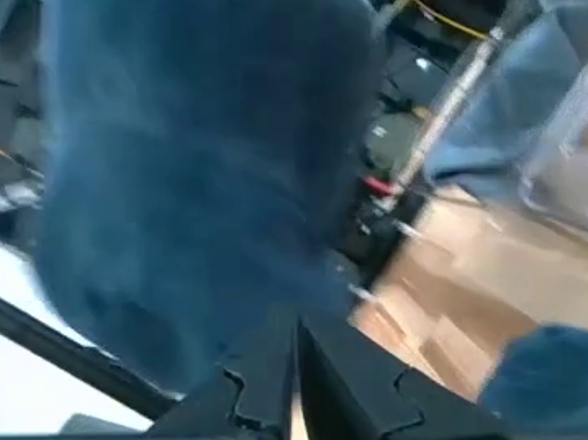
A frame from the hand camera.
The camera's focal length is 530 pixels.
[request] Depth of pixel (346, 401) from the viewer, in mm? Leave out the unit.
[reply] 72
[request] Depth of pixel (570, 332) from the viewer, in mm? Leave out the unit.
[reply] 323
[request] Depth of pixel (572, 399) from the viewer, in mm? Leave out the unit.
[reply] 305
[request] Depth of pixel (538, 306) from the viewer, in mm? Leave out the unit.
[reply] 424
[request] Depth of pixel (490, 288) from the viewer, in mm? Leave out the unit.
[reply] 496
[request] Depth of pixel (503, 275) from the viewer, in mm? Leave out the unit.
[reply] 489
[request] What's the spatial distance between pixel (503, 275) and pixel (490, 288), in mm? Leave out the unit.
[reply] 17
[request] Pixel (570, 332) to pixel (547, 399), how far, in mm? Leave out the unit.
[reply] 42
